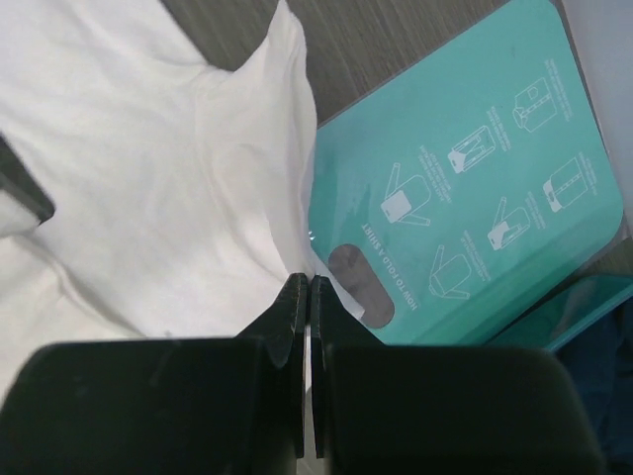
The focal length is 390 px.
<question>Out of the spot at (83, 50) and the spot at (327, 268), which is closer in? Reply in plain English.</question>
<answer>Looking at the spot at (83, 50) and the spot at (327, 268), the camera sits closer to the spot at (83, 50).</answer>
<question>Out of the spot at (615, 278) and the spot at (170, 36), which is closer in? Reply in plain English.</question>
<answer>Looking at the spot at (615, 278) and the spot at (170, 36), the camera sits closer to the spot at (170, 36).</answer>
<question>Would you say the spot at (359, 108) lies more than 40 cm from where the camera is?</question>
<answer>no</answer>
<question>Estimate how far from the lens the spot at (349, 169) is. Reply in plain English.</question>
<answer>As far as I can tell, the spot at (349, 169) is 29.8 cm from the camera.</answer>
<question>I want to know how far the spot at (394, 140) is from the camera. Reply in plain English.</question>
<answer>From the viewpoint of this photo, the spot at (394, 140) is 30.4 cm away.</answer>
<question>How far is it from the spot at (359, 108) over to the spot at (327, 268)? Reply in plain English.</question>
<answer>The direct distance between the spot at (359, 108) and the spot at (327, 268) works out to 12.5 cm.</answer>
